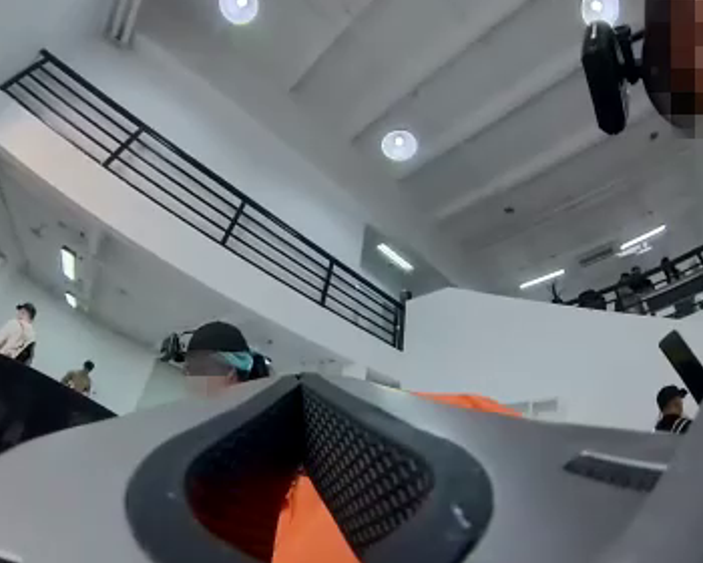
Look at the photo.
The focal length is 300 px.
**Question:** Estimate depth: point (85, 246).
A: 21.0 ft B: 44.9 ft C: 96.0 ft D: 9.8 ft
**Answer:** D: 9.8 ft

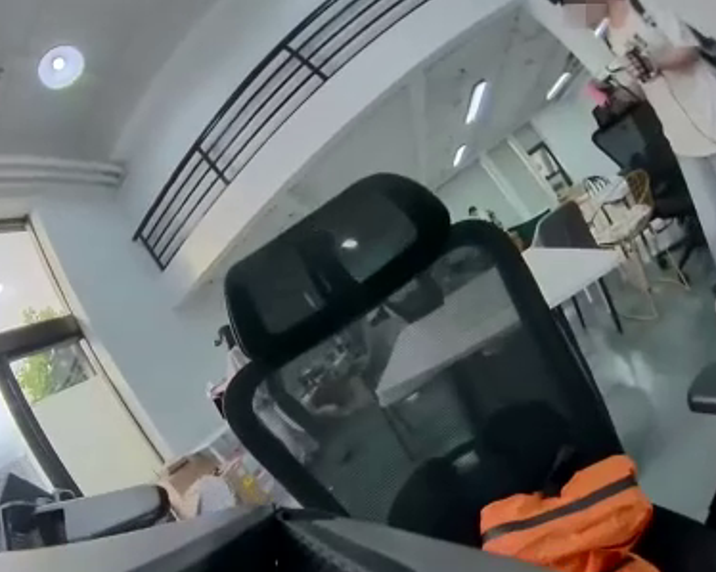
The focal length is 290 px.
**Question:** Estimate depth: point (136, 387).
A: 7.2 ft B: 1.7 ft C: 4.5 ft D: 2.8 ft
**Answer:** A: 7.2 ft

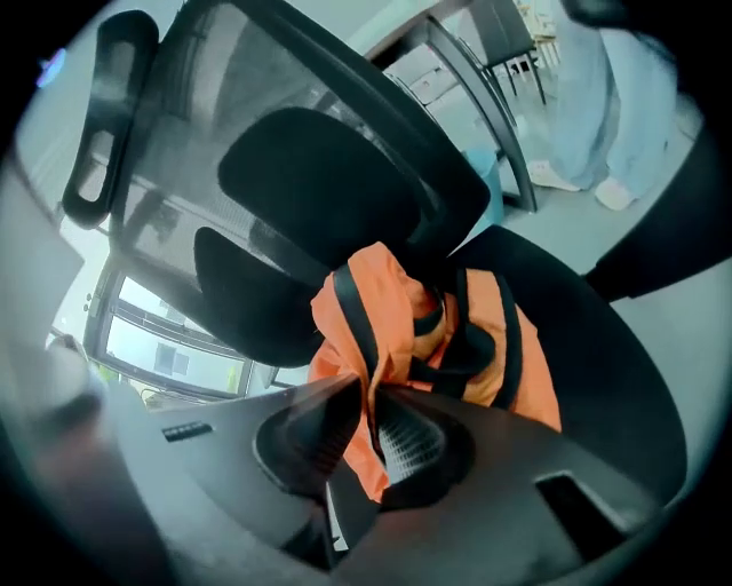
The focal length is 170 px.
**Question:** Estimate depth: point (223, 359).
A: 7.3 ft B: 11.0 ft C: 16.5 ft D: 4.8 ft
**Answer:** A: 7.3 ft

